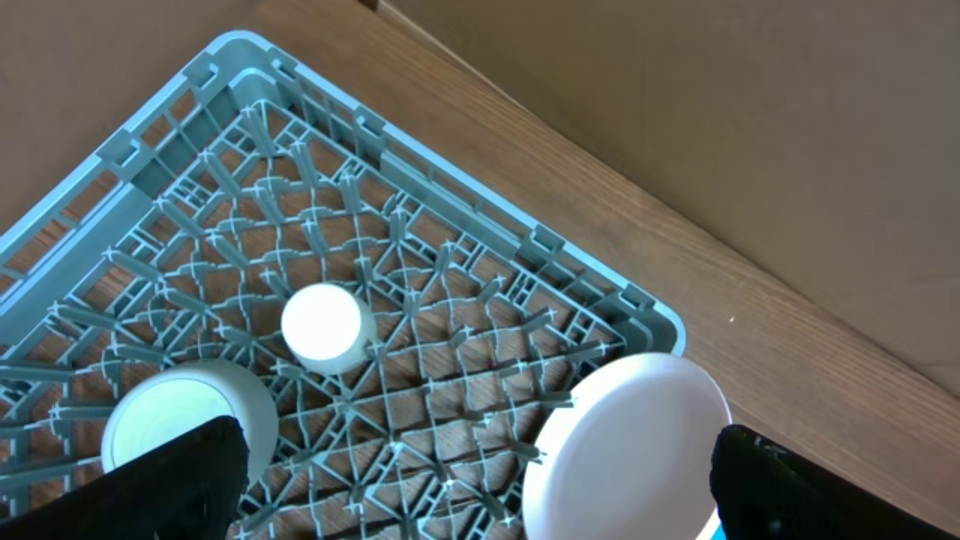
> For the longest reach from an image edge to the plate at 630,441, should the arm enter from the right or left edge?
left
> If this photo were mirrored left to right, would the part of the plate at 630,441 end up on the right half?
no
